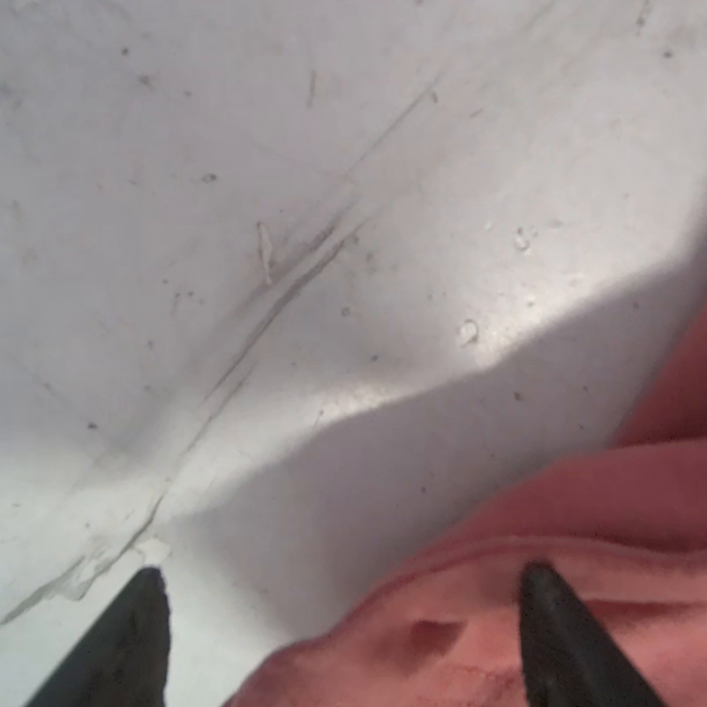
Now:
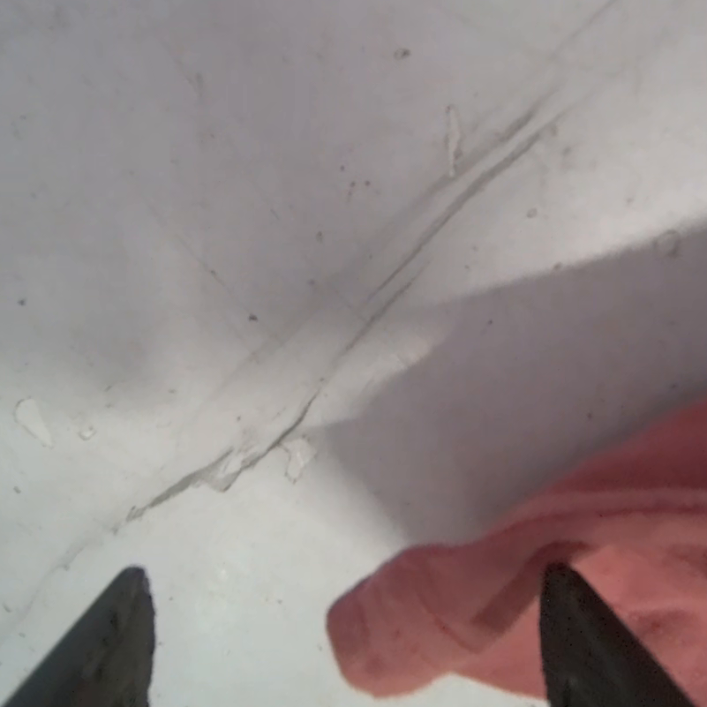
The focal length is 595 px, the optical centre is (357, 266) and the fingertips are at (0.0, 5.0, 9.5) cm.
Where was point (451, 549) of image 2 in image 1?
[314, 641]
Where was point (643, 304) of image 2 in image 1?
[456, 385]
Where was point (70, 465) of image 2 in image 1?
out of view
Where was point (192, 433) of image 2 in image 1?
[41, 545]
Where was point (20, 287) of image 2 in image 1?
out of view
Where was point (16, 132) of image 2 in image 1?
out of view
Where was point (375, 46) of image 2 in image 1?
[184, 172]
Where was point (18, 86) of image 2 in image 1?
out of view
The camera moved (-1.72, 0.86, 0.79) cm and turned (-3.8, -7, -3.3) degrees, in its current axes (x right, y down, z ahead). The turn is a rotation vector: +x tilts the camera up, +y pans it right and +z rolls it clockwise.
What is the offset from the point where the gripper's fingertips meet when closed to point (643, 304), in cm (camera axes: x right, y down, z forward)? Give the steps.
Same point in image 1: (456, 385)
Lens distortion: small
Without the rotation = (456, 385) rotated by (3.8, 7, 3.3) degrees = (525, 355)
Shift in x = 525 − 643 = -118 px
Pixels from centre = 525 − 357 = 168 px
Depth = (focal length × move right − pixels from centre × move ahead) / shift = (595 × (-1.72) − 168 × 0.79) / (-118) = (-1023.4 − 132.72) / (-118) = -1156.12 / (-118) = 9.8 cm
Right of the camera = (x − centre x) × depth / focal length = (643 − 357) × 9.8 / 595 = 4.7 cm
Down from the camera = (y − centre y) × depth / focal length = (304 − 266) × 9.8 / 595 = 0.6 cm
Offset = (right, down, depth) − fingertips = (4.7, 0.6, 9.8) − (0.0, 5.0, 9.5) = (4.7, -4.4, 0.3) cm
Between the fingers? no
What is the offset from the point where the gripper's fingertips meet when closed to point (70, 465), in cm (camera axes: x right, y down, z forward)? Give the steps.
Same point in image 1: out of view, so can't triangulate
Depth ≈ 12.7 cm
Right of the camera ≈ -6.1 cm
Down from the camera ≈ 4.0 cm
Offset = (right, down, depth) − fingertips = (-6.1, 4.0, 12.7) − (0.0, 5.0, 9.5) = (-6.1, -1.0, 3.2) cm
Between the fingers? no
